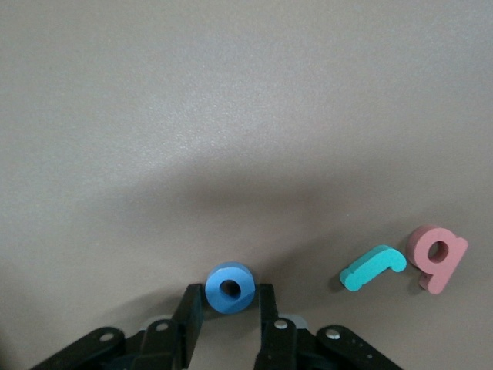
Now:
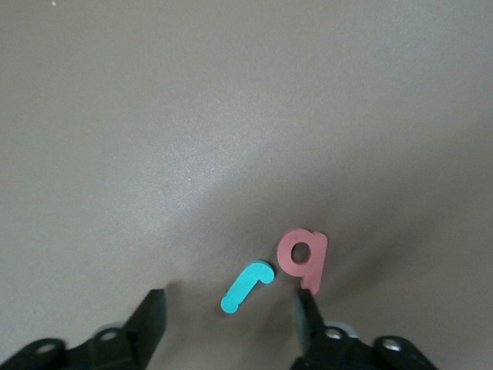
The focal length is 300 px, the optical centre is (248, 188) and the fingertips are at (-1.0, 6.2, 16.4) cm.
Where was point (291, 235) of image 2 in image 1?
[435, 232]
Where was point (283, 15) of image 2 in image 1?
out of view
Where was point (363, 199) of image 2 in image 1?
out of view
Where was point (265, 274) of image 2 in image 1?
[398, 262]
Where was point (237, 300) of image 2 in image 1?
[362, 280]
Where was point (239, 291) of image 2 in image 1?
[367, 272]
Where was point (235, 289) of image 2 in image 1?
[364, 269]
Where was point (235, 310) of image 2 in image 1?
[357, 289]
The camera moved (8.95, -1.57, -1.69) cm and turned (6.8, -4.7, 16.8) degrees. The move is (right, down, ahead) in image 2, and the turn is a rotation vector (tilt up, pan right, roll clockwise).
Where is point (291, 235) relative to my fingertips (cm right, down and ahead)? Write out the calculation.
Same point in image 1: (435, 232)
Lens distortion: small
Corrected for the turn = (435, 232) rotated by (-6.8, 4.7, -16.8) degrees = (484, 208)
Parallax in x = 484 - 291 = 193 px
Pixels from centre = 484 - 248 = 236 px
Depth = (focal length * move right - pixels from centre * move ahead) / parallax = (300 * 8.95 - 236 * (-1.69)) / 193 = (2685 - (-398.84)) / 193 = 3083.84 / 193 = 16.0 cm
Right of the camera = (x - centre x) * depth / focal length = (291 - 248) * 16.0 / 300 = 2.3 cm
Down from the camera = (y - centre y) * depth / focal length = (235 - 188) * 16.0 / 300 = 2.5 cm
Offset = (right, down, depth) - fingertips = (2.3, 2.5, 16.0) - (-1.0, 6.2, 16.4) = (3.3, -3.7, -0.4) cm
Is that point where the fingertips would close? no
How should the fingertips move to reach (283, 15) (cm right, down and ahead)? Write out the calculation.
Same point in image 1: out of view, so can't triangulate
Depth by eye ~ 16.7 cm
Right of the camera ~ 1.9 cm
Down from the camera ~ -9.8 cm
Offset = (right, down, depth) - fingertips = (1.9, -9.8, 16.7) - (-1.0, 6.2, 16.4) = (2.9, -16.0, 0.3) cm
Is that point where the fingertips would close? no
